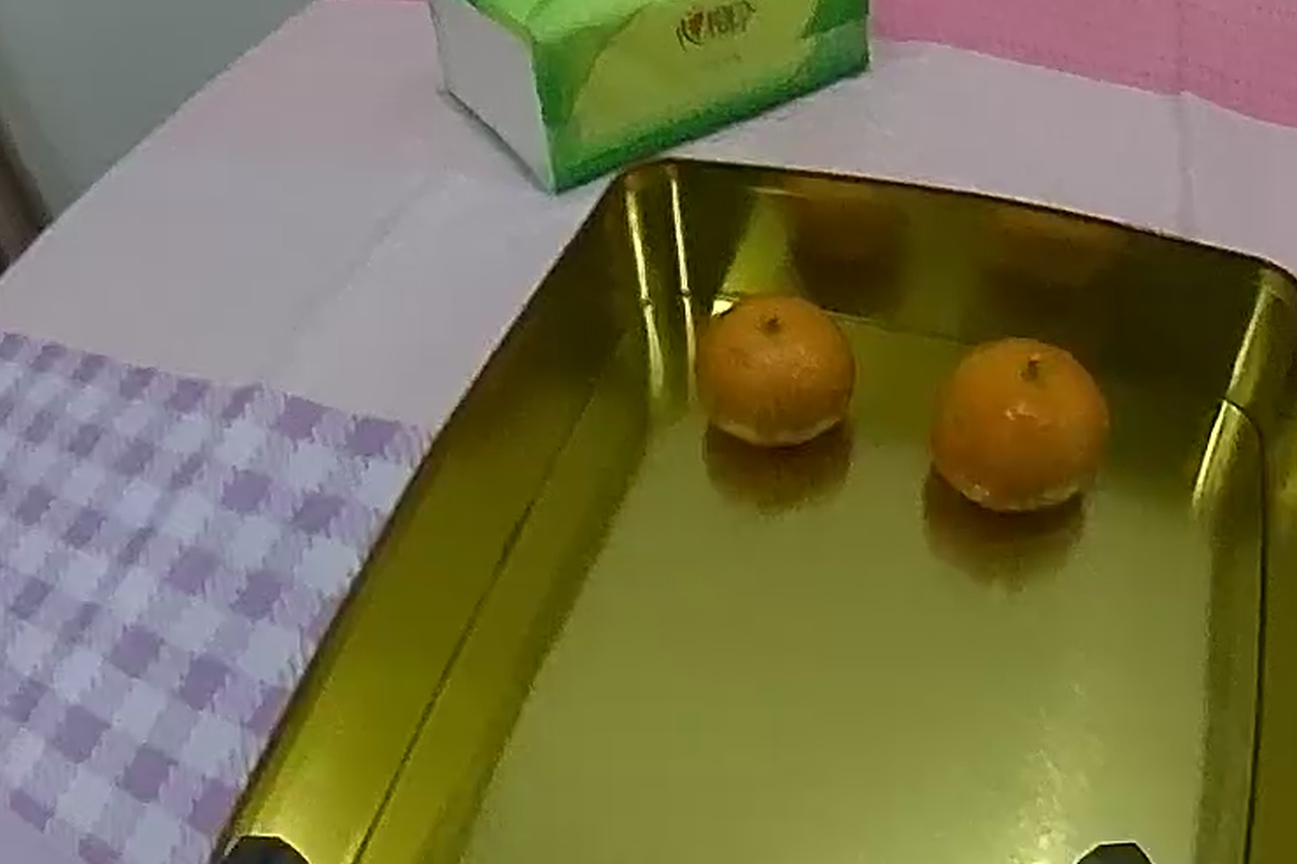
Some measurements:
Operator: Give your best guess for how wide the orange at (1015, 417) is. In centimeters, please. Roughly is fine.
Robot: 4 cm
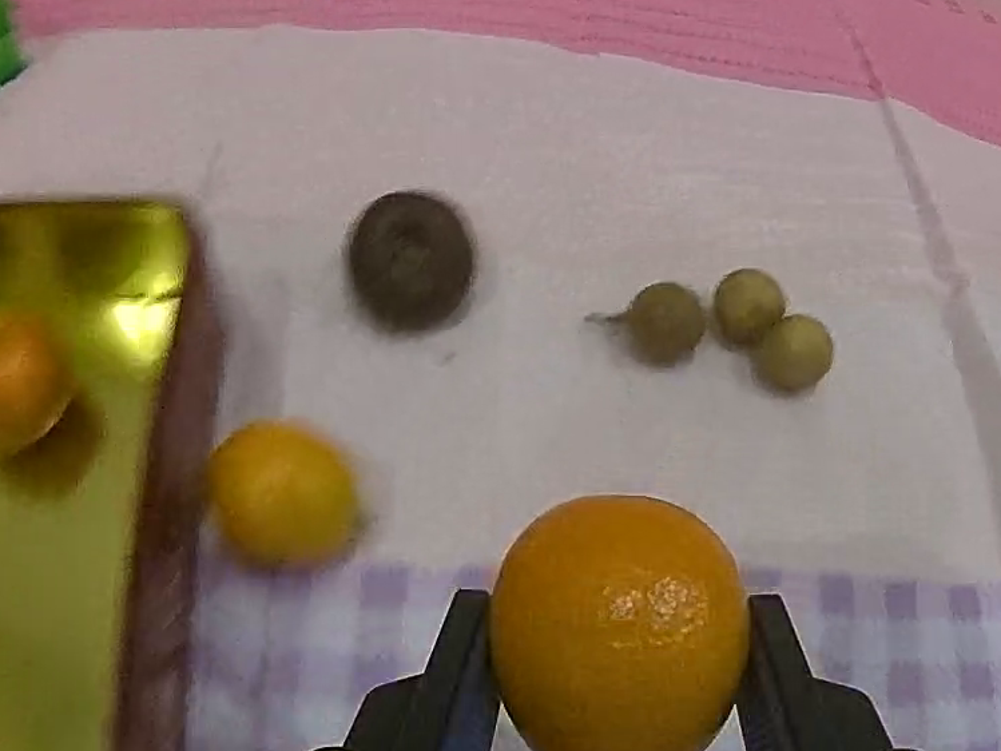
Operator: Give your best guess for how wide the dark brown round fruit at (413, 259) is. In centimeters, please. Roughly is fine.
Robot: 4 cm
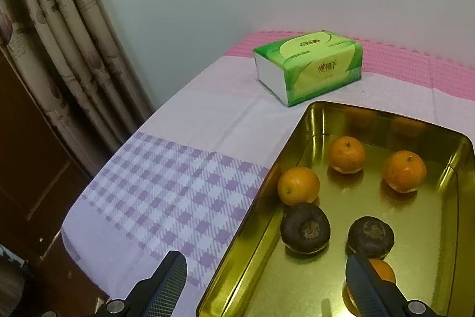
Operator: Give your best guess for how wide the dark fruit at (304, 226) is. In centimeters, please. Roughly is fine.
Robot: 4 cm
